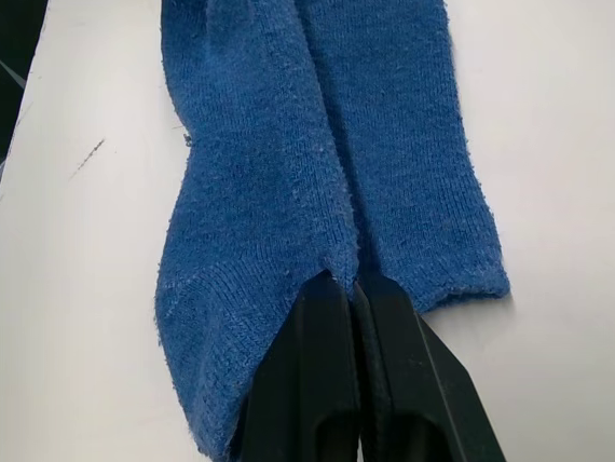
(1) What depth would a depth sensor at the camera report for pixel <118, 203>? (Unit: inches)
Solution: 6.2
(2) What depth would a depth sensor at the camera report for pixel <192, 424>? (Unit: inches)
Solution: 3.8
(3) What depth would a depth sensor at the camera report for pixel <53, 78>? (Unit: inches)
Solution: 7.5
